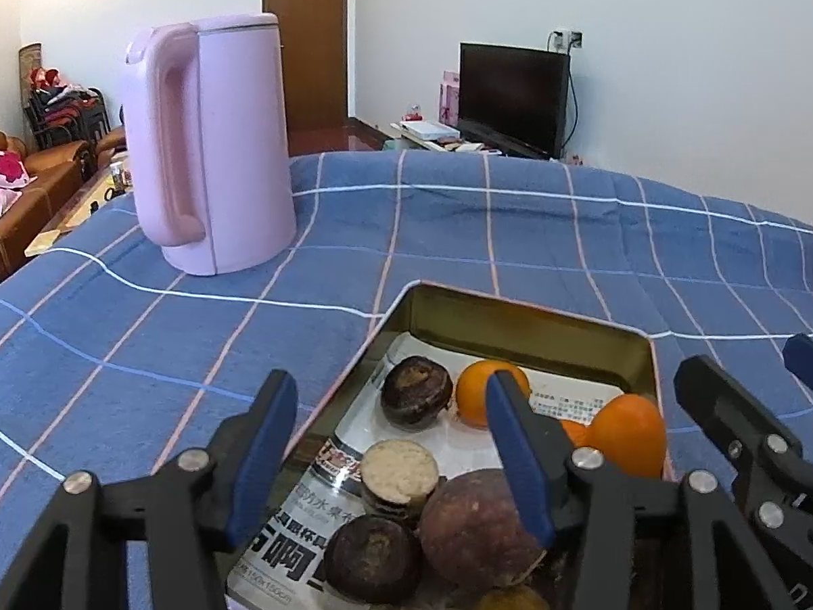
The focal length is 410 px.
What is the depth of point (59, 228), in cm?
124.6
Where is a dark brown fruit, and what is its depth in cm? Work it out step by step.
Pixel: (416, 390)
Endpoints: (398, 428), (432, 360)
Size in the image = sqrt((432 - 398)^2 + (428 - 360)^2) = 76 px
Physical size: about 3.9 cm
Distance from the camera = focal length * physical size / size in the image = 410 * 3.9 / 76 = 21.0 cm
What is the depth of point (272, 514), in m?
0.146
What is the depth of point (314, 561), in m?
0.138
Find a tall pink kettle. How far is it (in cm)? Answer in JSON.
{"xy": [212, 157], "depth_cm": 28.9}
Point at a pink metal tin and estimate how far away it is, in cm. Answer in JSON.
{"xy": [536, 316], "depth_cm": 22.4}
